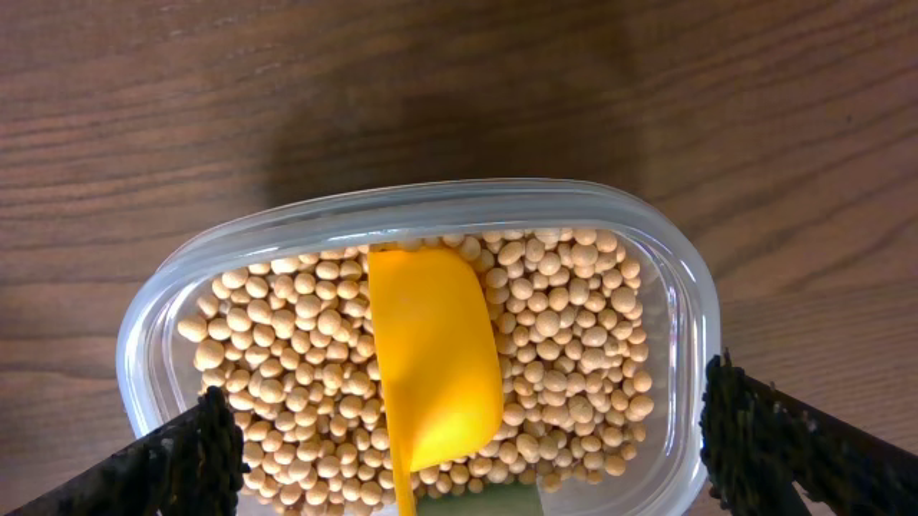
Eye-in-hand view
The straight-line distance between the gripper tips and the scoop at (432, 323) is 0.039 meters.
